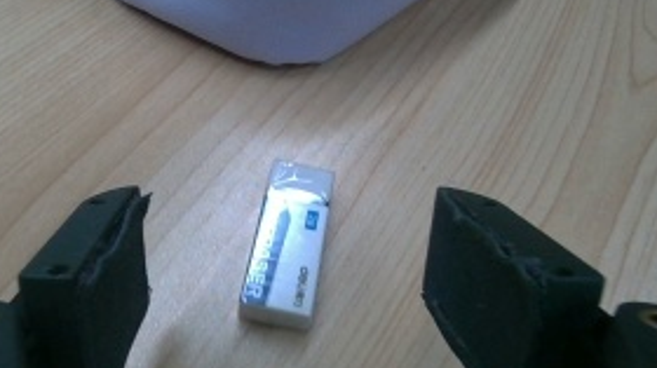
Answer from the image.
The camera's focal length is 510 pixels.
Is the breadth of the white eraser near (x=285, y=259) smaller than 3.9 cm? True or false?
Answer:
True.
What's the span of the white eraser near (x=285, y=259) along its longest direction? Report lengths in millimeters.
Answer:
About 44 mm.
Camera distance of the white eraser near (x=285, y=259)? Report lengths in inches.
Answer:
About 4.9 in.
